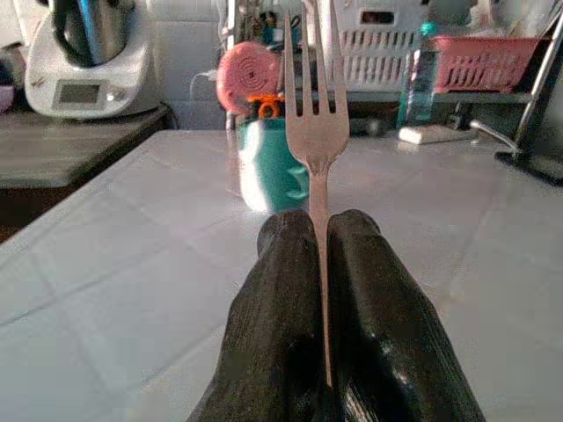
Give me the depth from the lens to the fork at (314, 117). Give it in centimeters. The depth is 12.8 centimeters.
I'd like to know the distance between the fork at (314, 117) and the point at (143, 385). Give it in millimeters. Just about 167 millimeters.
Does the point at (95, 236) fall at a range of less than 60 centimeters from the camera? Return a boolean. True
